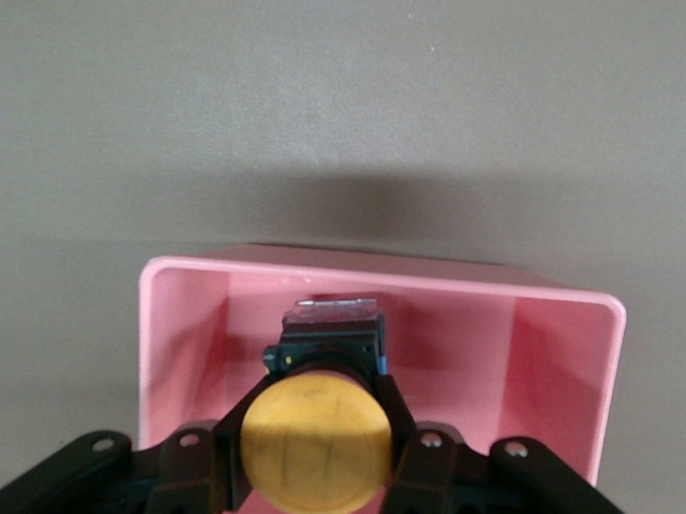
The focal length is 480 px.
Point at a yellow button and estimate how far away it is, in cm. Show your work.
Position in the image: (316, 436)
Edges: (241, 445), (390, 445)
Size in pixels = 390 - 241 = 149 px
Real size ~ 3.6 cm
Depth = focal length * real size / size in pixels = 480 * 3.6 / 149 = 11.6 cm
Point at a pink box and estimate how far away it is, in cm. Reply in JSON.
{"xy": [501, 350], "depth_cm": 21.5}
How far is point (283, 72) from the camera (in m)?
0.200
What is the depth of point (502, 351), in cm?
21.5
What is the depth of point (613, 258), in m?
0.213
